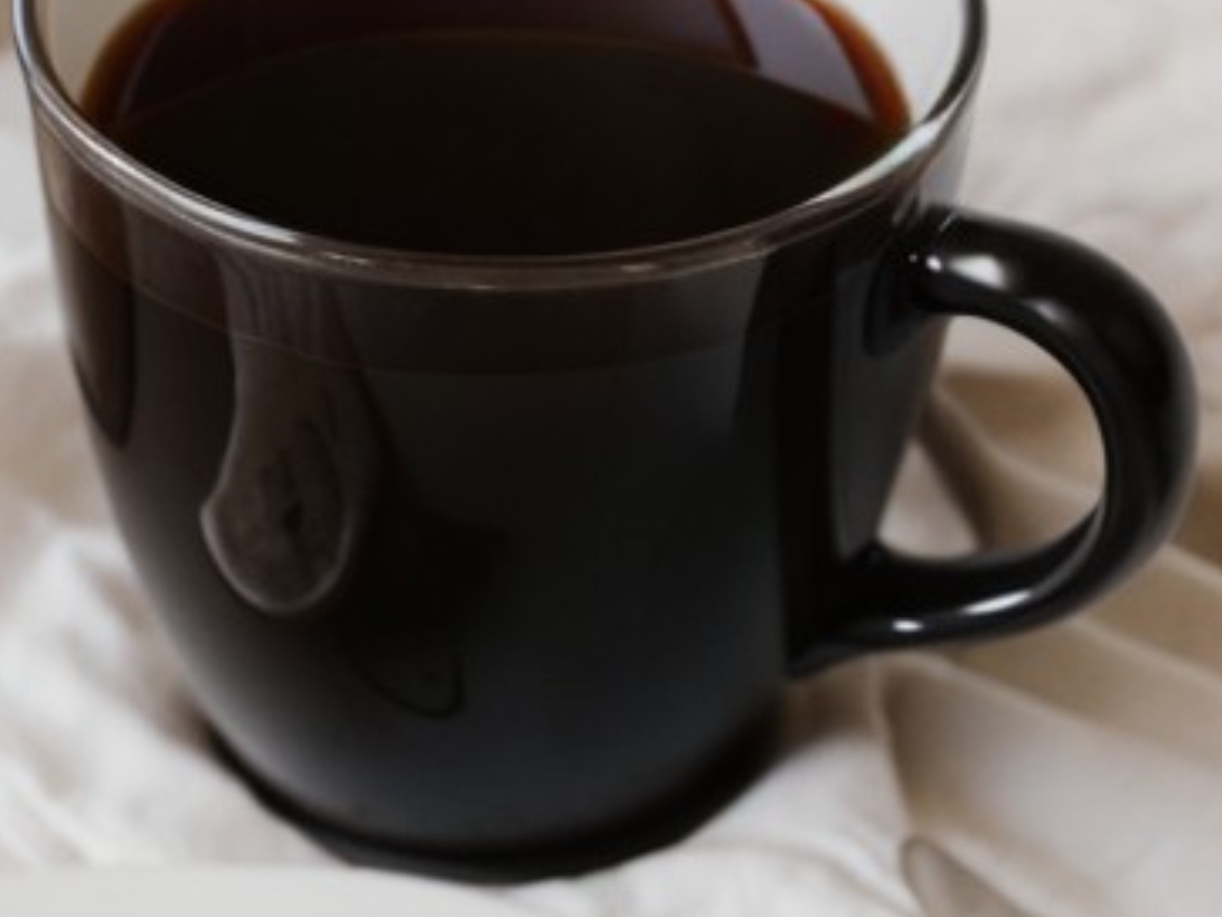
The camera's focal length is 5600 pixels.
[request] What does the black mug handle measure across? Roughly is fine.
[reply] 34 millimeters
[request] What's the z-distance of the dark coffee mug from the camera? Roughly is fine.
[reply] Close to 536 millimeters.
